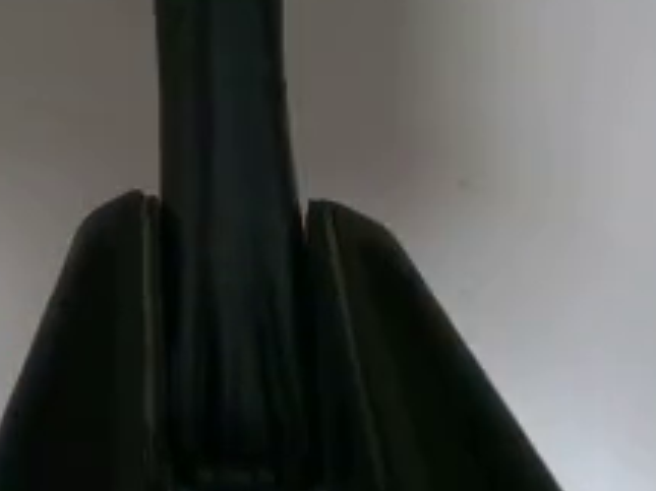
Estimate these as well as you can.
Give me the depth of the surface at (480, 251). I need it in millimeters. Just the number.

227

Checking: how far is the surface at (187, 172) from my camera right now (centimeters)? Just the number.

12.3

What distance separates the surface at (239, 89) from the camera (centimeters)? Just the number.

12.5

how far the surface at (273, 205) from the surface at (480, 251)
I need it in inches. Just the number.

4.4

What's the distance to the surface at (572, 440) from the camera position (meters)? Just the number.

0.230

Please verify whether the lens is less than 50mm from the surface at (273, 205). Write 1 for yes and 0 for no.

0

